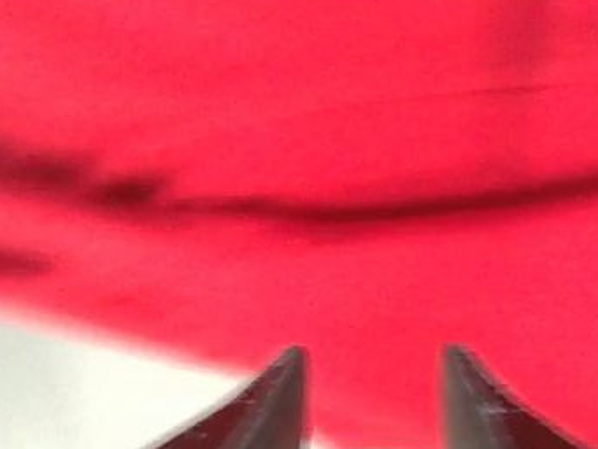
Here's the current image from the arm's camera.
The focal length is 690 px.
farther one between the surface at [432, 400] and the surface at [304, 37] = the surface at [432, 400]
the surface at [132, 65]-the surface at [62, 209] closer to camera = the surface at [132, 65]
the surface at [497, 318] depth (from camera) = 0.245 meters
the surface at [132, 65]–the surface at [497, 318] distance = 0.158 meters
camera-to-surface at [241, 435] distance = 0.093 meters
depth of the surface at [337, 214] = 0.249 meters
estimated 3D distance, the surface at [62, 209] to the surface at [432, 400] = 0.176 meters
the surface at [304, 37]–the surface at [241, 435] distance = 0.156 meters
